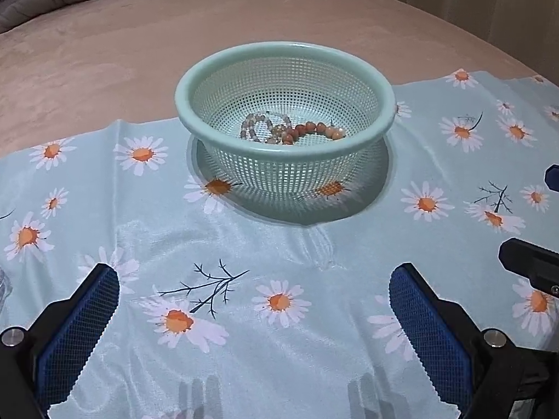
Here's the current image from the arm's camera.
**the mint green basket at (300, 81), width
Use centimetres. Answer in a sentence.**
The physical width of the mint green basket at (300, 81) comes out to 17.8 centimetres.

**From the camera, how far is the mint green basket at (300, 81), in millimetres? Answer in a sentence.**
The mint green basket at (300, 81) has a depth from the camera of 400 millimetres.

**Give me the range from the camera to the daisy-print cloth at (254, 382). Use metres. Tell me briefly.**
The depth of the daisy-print cloth at (254, 382) is 0.187 metres.

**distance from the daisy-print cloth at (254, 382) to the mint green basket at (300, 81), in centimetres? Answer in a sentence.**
In the real scene, the daisy-print cloth at (254, 382) and the mint green basket at (300, 81) are separated by 33.0 centimetres, point to point.

